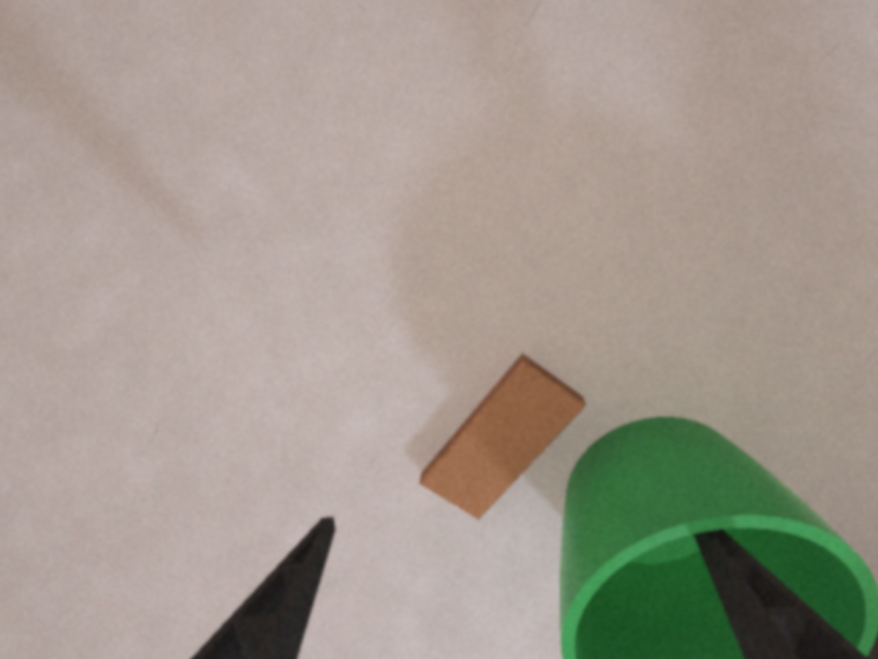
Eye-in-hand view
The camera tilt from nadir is 21 deg.
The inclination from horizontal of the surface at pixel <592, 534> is 84 deg.
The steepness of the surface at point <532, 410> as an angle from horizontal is 0 deg.
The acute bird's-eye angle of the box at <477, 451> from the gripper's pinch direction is 52 deg.
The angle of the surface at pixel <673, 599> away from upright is 10 deg.
